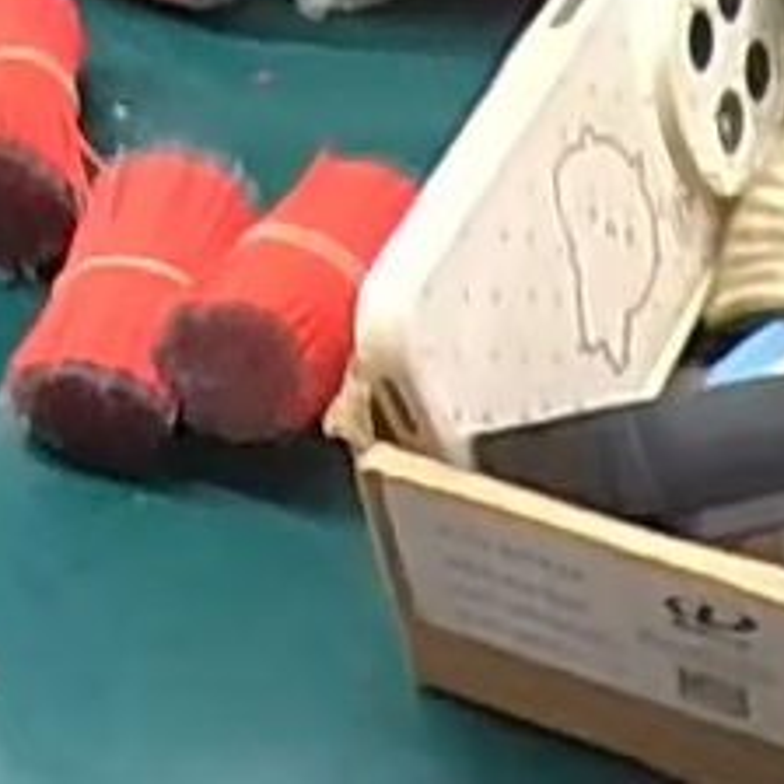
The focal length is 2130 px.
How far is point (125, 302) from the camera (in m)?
0.458
